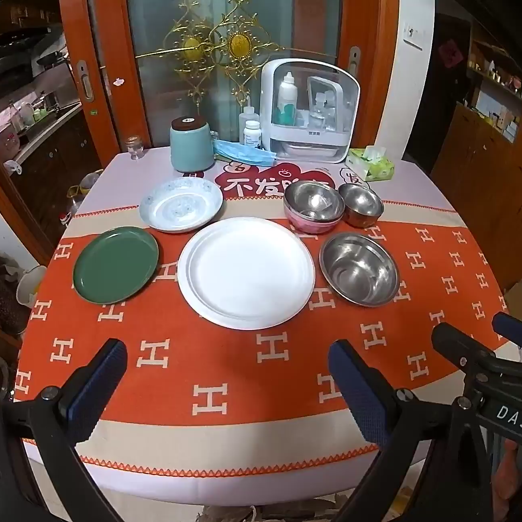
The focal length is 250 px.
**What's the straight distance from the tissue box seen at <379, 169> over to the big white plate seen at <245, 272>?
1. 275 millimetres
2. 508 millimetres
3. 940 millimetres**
2. 508 millimetres

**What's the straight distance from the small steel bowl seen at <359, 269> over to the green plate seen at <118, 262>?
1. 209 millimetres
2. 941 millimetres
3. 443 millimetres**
3. 443 millimetres

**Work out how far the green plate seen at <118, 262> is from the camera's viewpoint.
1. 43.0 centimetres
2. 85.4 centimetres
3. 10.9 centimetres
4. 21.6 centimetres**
1. 43.0 centimetres

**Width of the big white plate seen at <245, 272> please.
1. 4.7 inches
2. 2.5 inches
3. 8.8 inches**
3. 8.8 inches

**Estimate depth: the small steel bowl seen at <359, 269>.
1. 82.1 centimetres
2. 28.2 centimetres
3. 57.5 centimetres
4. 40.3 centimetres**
4. 40.3 centimetres

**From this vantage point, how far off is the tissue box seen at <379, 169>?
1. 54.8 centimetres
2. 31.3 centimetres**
1. 54.8 centimetres

